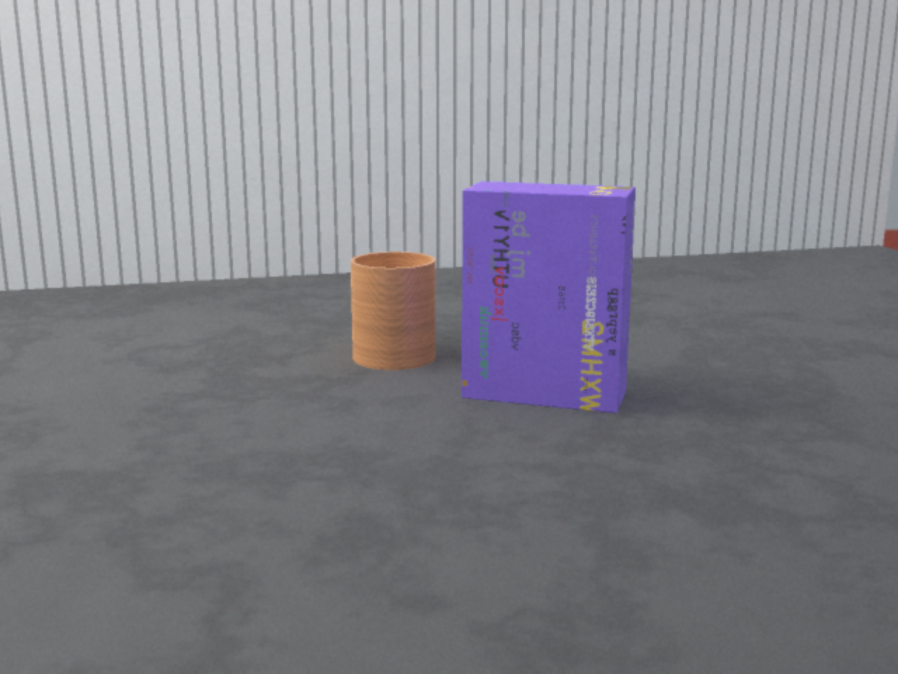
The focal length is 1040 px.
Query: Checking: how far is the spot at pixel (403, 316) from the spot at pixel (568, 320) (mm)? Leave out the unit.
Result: 166
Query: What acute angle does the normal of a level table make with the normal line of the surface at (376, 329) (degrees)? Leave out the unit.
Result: 90
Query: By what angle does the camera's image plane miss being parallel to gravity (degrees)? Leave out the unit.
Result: 16
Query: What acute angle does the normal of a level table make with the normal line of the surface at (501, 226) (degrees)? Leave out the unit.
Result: 90
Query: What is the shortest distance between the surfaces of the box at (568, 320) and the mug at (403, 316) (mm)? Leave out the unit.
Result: 60
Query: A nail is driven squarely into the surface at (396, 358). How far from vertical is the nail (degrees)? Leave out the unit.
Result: 90
